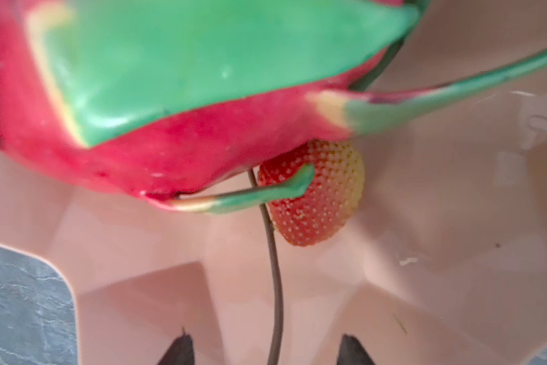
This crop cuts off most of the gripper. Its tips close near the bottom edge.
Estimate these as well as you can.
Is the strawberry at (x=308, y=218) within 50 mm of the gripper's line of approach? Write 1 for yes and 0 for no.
1

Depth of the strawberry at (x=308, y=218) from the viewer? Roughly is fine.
It's roughly 114 mm from the lens.

